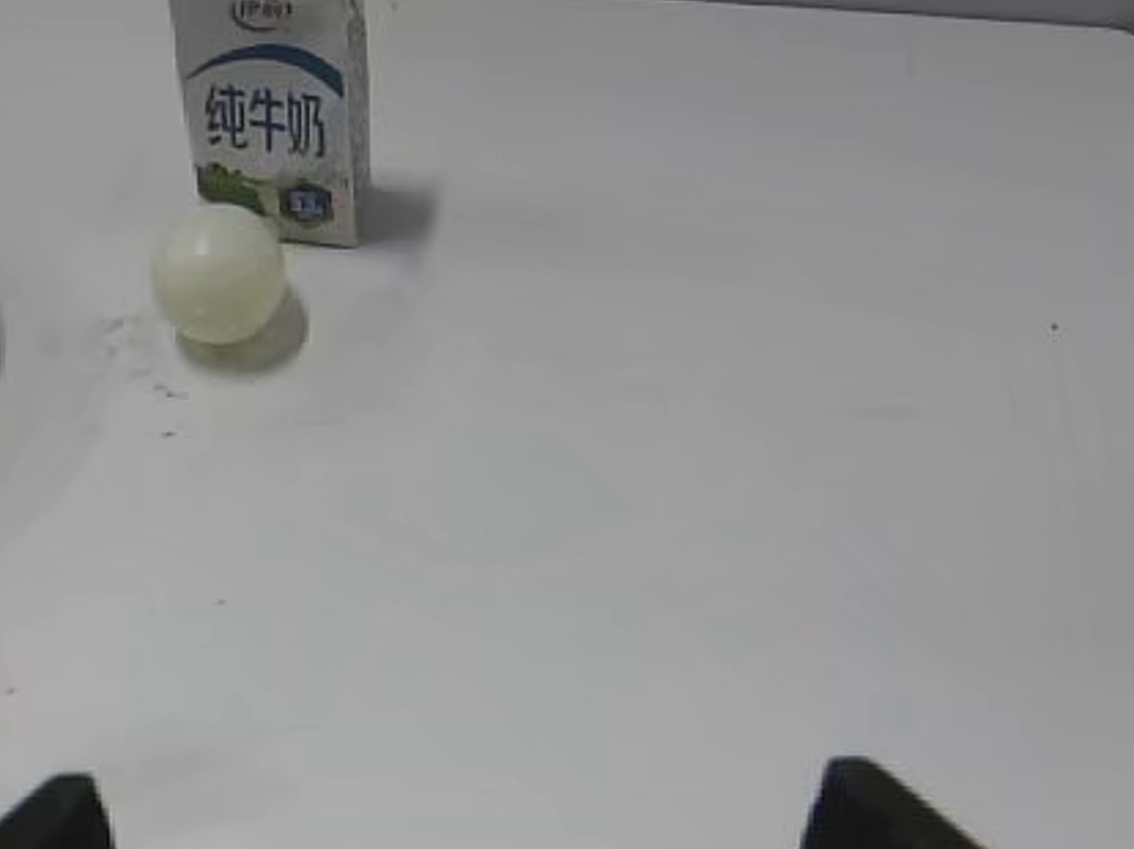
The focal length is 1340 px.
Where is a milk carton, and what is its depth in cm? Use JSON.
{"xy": [275, 108], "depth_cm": 46.3}
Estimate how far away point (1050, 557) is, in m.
0.415
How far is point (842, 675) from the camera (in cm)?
39.2
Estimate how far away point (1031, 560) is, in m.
0.414
